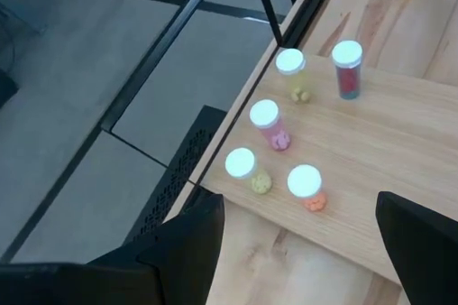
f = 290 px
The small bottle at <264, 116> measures 2.1 centimetres across.
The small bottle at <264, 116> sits 25.6 centimetres from the camera.
